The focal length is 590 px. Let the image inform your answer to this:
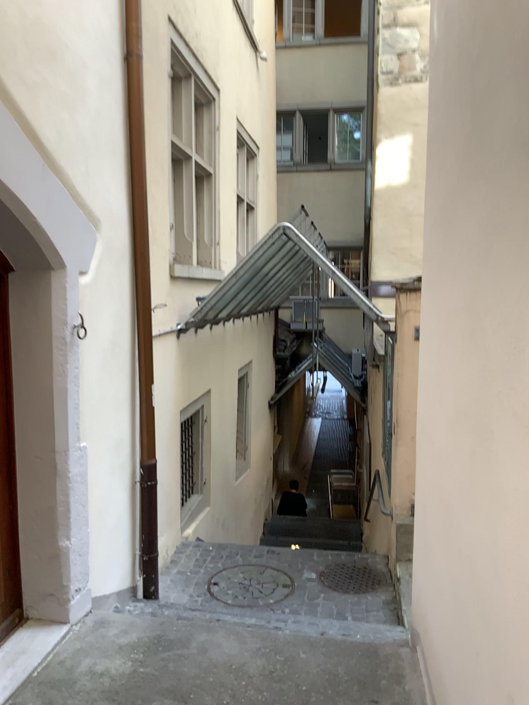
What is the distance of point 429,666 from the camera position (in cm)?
244

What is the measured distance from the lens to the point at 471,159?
182 centimetres

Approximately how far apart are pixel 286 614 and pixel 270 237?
2.87m

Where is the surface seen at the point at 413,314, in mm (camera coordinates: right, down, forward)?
(1105, -273, 4383)

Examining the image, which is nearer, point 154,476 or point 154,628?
point 154,628

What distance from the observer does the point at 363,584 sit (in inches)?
180

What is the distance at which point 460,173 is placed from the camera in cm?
201

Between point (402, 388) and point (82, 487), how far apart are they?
8.14 ft

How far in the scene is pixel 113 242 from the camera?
3.41 metres

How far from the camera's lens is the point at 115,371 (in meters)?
3.49

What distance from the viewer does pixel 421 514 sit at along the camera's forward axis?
2.66 meters

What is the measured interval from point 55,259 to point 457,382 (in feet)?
6.08

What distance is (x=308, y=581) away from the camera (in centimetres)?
462

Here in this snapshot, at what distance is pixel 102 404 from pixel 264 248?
214 centimetres

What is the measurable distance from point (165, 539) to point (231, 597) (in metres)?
0.81

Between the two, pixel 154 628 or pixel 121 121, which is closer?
pixel 154 628

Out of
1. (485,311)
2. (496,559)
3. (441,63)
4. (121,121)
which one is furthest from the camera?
(121,121)

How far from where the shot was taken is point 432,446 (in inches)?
99.4

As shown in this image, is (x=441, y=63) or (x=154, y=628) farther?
(x=154, y=628)

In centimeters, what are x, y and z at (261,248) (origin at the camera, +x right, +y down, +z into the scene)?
(-3, -86, 489)

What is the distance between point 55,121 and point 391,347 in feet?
9.61

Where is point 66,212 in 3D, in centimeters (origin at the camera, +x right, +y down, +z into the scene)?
(-94, -65, 276)

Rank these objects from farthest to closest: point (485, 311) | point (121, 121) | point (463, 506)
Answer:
point (121, 121) → point (463, 506) → point (485, 311)
